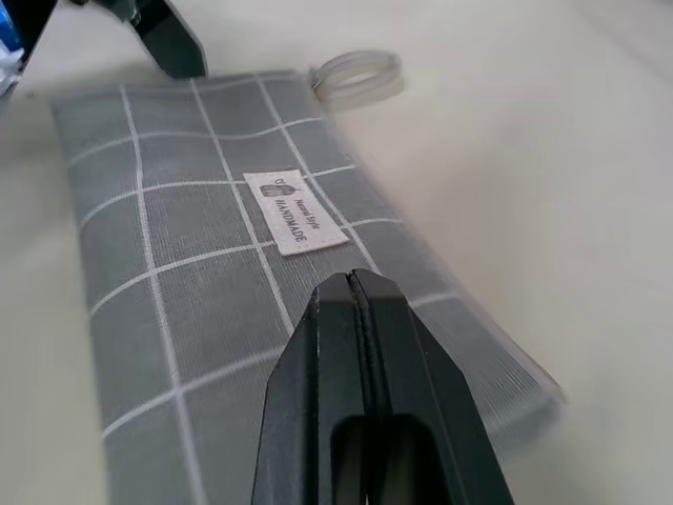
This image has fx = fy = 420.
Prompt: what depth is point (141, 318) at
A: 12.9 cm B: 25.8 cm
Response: A

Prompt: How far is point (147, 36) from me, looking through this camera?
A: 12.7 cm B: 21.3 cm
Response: B

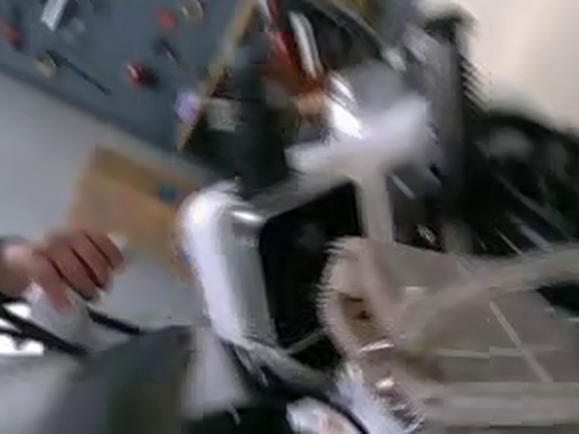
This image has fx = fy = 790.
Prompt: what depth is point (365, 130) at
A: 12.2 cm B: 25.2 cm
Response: B

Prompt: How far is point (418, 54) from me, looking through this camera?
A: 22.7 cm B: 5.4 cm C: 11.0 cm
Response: A

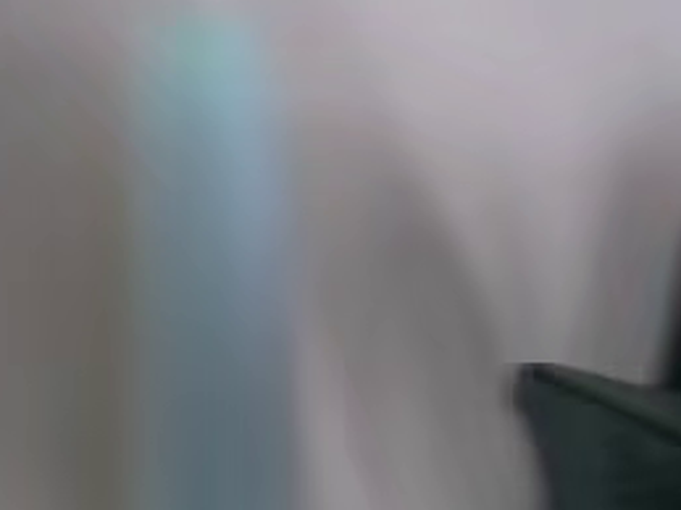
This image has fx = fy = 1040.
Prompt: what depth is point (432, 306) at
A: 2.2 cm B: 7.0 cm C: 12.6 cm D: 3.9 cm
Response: C

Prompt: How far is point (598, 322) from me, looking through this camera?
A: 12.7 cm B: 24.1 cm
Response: A

